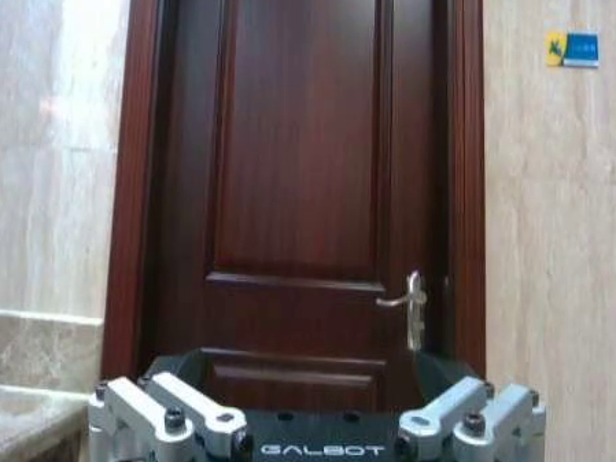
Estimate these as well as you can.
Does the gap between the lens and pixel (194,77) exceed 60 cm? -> Yes.
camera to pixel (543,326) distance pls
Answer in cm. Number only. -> 99.8
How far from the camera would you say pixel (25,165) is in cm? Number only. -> 99.6
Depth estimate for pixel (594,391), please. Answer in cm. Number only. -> 98.9
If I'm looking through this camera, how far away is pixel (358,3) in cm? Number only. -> 114.3
